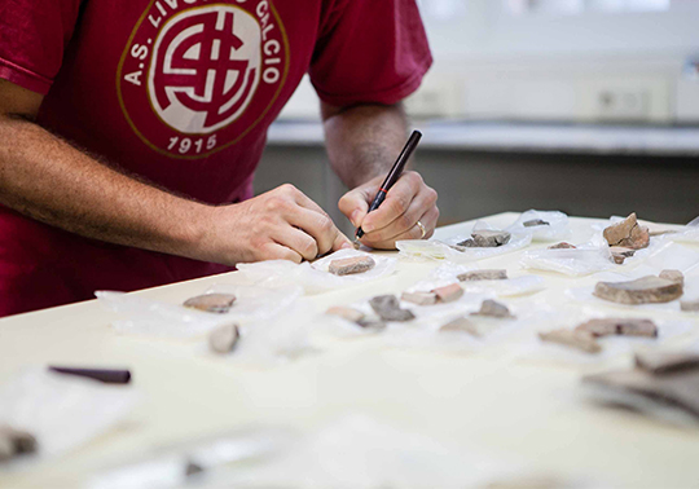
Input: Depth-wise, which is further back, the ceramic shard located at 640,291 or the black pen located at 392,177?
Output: the black pen
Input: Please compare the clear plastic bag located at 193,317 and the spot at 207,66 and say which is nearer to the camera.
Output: the clear plastic bag located at 193,317
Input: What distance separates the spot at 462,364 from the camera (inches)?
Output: 32.4 inches
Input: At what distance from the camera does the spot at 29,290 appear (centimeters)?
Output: 126.2 centimeters
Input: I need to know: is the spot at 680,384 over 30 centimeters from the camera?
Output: yes
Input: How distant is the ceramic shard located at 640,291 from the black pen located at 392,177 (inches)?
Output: 14.7 inches
